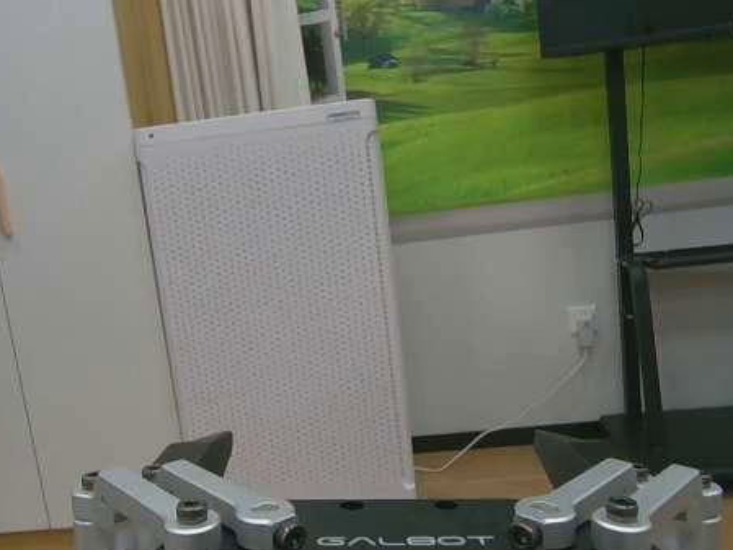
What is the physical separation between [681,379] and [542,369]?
0.43 m

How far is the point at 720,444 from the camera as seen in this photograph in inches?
67.69

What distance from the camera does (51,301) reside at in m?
1.56

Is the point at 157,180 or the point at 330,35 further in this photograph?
the point at 330,35

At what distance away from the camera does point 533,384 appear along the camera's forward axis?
80.15 inches

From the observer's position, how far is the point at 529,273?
6.531 feet

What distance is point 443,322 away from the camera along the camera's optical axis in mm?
2026

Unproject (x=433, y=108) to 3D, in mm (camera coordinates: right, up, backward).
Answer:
(199, 494, -1940)

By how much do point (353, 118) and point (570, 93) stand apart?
0.81 meters

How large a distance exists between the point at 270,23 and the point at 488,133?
27.61 inches

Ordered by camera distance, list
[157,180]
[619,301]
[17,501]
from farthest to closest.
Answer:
[619,301] > [17,501] > [157,180]

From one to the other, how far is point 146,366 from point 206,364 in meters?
0.17

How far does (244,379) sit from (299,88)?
32.92 inches

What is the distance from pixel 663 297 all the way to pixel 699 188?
1.113 feet

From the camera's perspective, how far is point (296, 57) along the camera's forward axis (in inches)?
71.70

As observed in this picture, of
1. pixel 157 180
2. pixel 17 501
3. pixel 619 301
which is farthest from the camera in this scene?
pixel 619 301

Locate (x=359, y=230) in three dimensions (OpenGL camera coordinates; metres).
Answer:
(-0.015, 0.098, -1.464)

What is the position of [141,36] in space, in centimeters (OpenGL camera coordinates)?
(-56.7, 59.9, -162.2)

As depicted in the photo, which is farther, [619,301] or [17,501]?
[619,301]

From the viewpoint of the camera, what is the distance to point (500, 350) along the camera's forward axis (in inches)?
79.81

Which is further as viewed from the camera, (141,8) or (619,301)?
(619,301)

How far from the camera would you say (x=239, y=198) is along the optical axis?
1.46 metres

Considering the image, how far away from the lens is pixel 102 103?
4.892 ft
